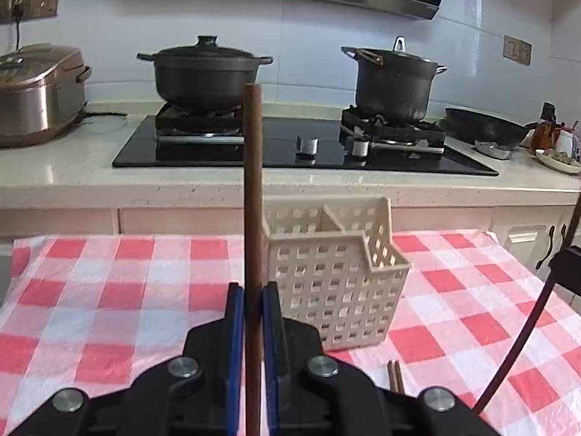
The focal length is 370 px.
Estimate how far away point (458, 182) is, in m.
0.633
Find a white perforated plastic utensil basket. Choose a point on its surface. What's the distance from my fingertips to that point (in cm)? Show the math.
Where the fingertips would meet: pixel (252, 300), depth ≈ 13.1 cm
White perforated plastic utensil basket: pixel (337, 268), depth ≈ 32.2 cm
Forward = object depth − fingertip depth = 32.2 − 13.1 = 19.1 cm
Right of the fingertips ≈ 7.4 cm
Down from the fingertips ≈ 2.3 cm
Distance = √(forward² + right² + down²) = √(19.1² + 7.4² + 2.3²) = 20.6 cm
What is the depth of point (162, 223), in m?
0.575
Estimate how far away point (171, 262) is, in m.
0.519
